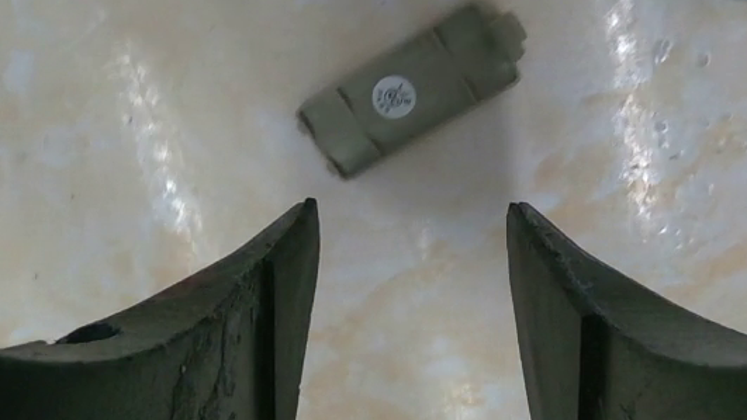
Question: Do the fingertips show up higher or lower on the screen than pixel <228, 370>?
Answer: higher

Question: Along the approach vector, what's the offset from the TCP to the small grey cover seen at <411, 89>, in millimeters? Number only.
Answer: 30

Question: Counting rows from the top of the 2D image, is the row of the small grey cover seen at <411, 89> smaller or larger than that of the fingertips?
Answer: smaller

